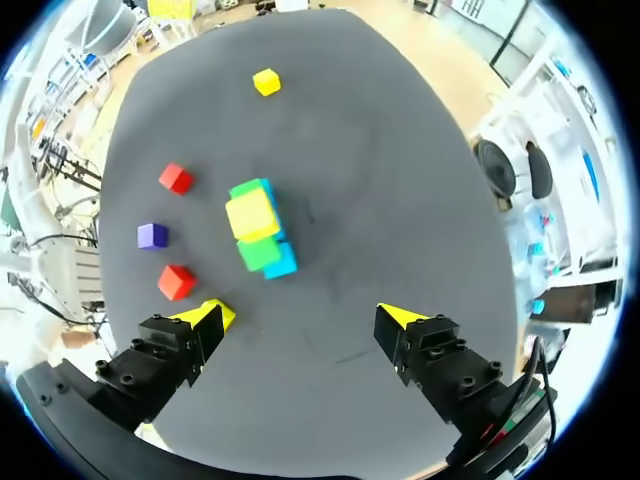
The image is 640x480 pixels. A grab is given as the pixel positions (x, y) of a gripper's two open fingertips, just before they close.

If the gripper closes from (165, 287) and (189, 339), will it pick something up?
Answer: No

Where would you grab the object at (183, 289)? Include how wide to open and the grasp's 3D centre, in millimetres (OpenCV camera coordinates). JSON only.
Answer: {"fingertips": [[164, 263], [199, 302]], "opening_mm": 73, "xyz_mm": [-155, 61, 223]}

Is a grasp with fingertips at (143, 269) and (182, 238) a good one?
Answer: No

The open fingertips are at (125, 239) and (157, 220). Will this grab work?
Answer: No

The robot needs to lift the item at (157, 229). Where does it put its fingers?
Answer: [[138, 250], [177, 220]]

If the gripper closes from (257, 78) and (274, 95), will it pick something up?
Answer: Yes

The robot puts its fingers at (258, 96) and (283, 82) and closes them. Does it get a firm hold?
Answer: Yes

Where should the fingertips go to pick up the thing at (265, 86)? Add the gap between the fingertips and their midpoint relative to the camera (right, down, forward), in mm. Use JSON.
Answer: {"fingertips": [[252, 93], [281, 79]], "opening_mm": 53, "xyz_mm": [-62, -233, 273]}

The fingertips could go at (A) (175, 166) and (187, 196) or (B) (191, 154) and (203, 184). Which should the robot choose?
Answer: A

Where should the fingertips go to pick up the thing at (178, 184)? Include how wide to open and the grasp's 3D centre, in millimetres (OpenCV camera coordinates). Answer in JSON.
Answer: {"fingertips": [[164, 202], [194, 160]], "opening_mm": 72, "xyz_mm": [-175, -71, 247]}

